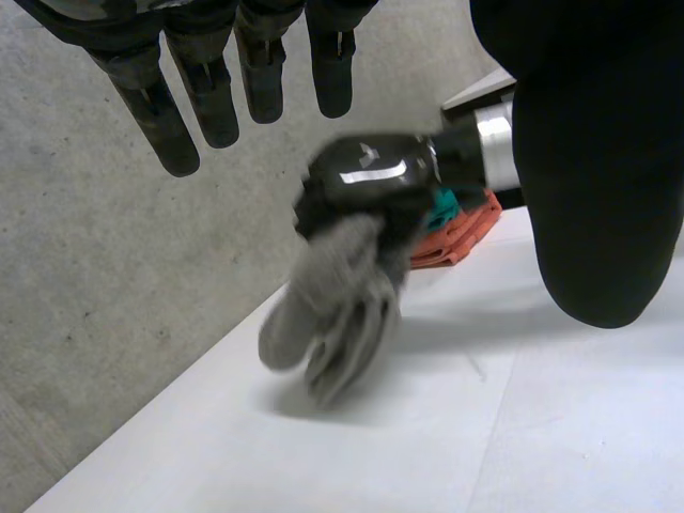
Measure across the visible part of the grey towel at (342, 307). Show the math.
Physical size ≈ 10.1 cm
Edges: (291, 275), (388, 336)
Apparent size = sqrt((388 - 291)^2 + (336 - 275)^2) = 115 px
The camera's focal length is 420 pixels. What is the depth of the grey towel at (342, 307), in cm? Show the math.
Depth = focal length * physical size / apparent size = 420 * 10.1 / 115 = 36.9 cm
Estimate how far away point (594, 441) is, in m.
0.286
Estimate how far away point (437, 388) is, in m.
0.402
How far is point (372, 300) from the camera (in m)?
0.343
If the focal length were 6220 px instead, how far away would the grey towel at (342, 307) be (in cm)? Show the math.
Depth = focal length * physical size / apparent size = 6220 * 10.1 / 115 = 546.3 cm
